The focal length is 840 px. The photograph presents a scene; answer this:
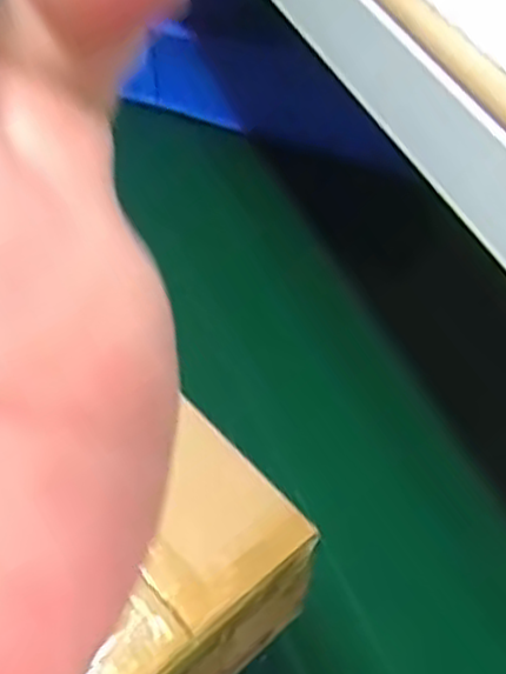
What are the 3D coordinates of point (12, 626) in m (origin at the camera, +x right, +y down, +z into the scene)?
(-0.020, 0.024, 0.074)

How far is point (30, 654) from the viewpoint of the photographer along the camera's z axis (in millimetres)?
77

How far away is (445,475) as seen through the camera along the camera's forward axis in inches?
42.24

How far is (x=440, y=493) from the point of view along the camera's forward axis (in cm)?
107.0

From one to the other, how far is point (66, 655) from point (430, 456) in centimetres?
103.7

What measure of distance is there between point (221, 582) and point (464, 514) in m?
0.624

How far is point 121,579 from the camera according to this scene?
0.079m

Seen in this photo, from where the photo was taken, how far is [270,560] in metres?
0.520

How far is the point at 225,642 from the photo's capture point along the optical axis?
1.708 ft

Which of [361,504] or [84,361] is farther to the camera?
[361,504]

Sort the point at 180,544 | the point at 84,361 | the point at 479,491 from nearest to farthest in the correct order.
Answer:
1. the point at 84,361
2. the point at 180,544
3. the point at 479,491

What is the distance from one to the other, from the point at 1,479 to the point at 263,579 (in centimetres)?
47.1

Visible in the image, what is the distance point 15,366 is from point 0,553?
0.055 ft

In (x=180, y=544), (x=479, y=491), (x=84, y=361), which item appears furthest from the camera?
(x=479, y=491)

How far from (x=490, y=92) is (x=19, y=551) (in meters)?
0.230

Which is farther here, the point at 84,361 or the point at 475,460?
the point at 475,460

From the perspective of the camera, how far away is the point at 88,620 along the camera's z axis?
79 mm

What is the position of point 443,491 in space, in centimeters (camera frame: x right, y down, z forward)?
(24.0, 19.2, 107.1)

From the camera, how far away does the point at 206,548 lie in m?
0.518

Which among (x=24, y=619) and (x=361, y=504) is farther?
(x=361, y=504)

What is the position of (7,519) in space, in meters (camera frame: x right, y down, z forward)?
(-0.019, 0.014, 0.069)

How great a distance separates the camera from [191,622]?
0.497 meters

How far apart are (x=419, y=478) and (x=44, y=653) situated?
1041 mm
